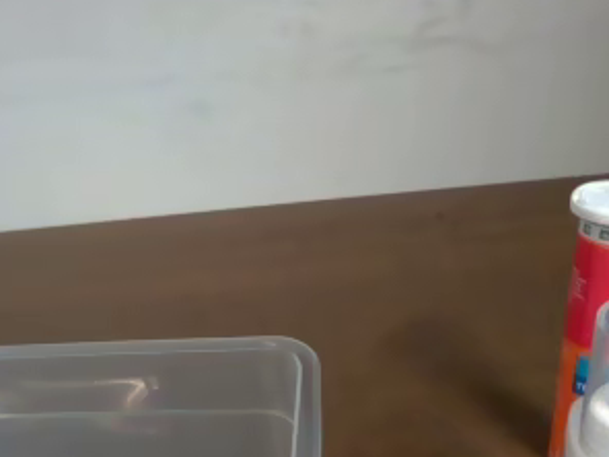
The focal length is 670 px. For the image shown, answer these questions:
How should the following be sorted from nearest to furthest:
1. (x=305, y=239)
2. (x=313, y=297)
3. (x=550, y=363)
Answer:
1. (x=550, y=363)
2. (x=313, y=297)
3. (x=305, y=239)

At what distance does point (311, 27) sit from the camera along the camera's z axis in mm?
569

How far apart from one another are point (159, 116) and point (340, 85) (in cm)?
16.3

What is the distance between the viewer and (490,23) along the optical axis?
22.43 inches

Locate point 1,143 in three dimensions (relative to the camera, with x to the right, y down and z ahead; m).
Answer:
(-0.282, -0.079, 0.611)

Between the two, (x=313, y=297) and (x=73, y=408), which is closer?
(x=73, y=408)

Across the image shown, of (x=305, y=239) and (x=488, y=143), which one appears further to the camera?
(x=488, y=143)

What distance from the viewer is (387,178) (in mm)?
631

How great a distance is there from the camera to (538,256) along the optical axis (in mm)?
505

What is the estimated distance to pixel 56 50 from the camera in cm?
57.4

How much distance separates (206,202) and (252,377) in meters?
0.394

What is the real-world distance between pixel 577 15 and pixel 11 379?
1.681ft

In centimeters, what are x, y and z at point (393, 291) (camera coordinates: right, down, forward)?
(6.3, 4.5, 47.7)

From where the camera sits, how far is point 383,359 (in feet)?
1.335

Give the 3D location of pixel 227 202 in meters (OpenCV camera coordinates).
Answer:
(-0.075, -0.024, 0.641)

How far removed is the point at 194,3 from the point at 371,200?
231mm

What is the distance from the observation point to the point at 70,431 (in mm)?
282

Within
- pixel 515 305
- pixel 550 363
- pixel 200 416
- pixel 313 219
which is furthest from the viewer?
pixel 313 219

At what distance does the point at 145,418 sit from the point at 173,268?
26.8cm

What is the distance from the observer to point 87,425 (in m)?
0.280

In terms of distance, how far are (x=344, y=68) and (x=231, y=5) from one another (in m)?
0.108

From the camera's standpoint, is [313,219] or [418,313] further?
[313,219]

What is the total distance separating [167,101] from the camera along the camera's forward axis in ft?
1.959
